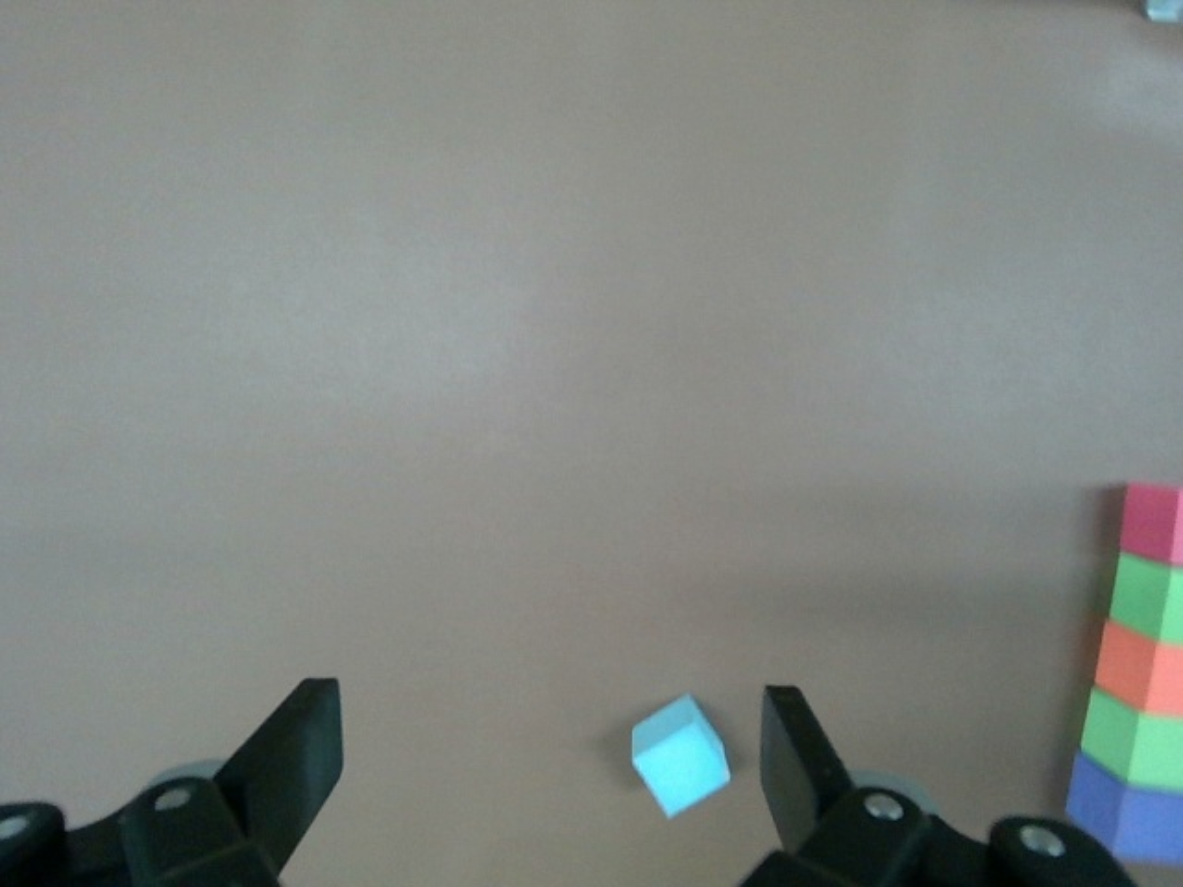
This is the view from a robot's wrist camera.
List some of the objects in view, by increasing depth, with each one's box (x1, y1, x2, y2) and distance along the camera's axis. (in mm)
- orange cube: [1096, 619, 1183, 717], 576 mm
- green cube: [1081, 689, 1183, 791], 577 mm
- purple-blue cube: [1067, 752, 1183, 865], 582 mm
- light blue cube: [632, 695, 730, 819], 587 mm

